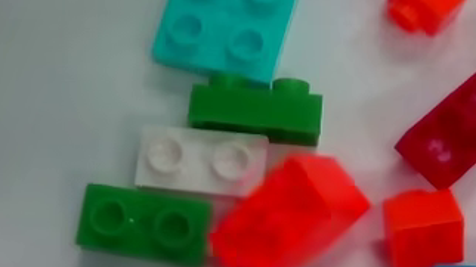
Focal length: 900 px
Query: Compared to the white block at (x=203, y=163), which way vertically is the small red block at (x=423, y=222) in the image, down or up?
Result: Down.
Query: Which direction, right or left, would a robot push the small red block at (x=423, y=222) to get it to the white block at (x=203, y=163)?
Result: Left.
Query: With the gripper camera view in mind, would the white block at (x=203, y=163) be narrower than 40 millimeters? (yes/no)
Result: Yes.
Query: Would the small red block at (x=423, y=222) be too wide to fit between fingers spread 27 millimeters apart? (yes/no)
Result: No.
